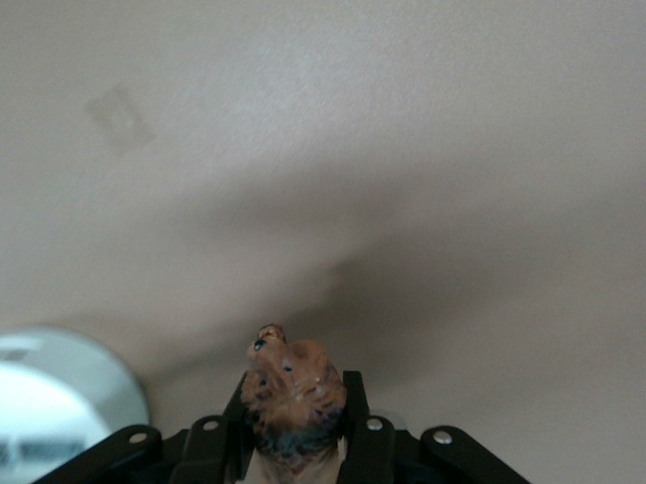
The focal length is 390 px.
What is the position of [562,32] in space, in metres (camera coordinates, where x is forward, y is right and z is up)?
(0.185, 0.113, 0.102)

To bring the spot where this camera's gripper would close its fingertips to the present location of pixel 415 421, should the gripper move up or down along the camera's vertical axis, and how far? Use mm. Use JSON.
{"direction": "down", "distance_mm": 44}

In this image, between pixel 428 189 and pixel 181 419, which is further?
pixel 181 419

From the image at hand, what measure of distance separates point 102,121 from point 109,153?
1.5cm

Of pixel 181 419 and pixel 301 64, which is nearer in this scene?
pixel 301 64

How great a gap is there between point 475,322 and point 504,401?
0.06 meters

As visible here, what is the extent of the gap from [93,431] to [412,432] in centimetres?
17.7

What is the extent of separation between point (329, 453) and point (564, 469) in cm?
20.6

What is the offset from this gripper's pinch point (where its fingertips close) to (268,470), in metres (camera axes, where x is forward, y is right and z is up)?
(-0.035, -0.009, -0.012)

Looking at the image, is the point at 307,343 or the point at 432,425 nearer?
the point at 307,343

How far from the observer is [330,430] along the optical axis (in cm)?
12.8

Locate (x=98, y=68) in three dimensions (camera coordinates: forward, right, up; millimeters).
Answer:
(183, -108, 84)

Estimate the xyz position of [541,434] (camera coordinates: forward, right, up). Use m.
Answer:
(0.241, 0.134, -0.117)

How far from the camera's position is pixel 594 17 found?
18.4cm

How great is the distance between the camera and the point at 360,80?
18.8 centimetres

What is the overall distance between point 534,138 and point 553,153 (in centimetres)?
1.3

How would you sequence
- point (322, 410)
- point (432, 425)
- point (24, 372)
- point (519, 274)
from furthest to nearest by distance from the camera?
point (432, 425)
point (519, 274)
point (24, 372)
point (322, 410)

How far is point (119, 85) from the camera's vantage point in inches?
7.29

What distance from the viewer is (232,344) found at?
220 millimetres

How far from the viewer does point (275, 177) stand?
0.650 feet

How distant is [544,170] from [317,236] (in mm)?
123

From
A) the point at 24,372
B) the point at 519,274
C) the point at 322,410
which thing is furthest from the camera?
the point at 519,274

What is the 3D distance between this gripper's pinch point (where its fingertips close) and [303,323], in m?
0.06

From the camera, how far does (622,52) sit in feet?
0.62

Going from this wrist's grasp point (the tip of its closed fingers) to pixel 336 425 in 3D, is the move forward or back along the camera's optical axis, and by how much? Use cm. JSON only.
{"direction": "back", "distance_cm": 3.5}

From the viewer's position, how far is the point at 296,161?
0.644 ft

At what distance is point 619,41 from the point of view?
0.19m
